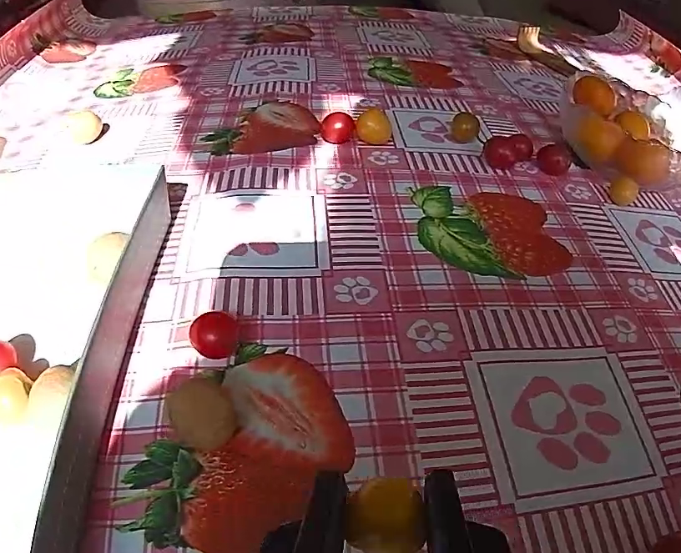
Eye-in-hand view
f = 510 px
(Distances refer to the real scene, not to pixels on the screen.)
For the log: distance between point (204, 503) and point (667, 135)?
43.3 cm

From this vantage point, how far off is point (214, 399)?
16.8 cm

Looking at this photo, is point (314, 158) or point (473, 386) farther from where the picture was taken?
point (314, 158)

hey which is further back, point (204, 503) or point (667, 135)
point (667, 135)

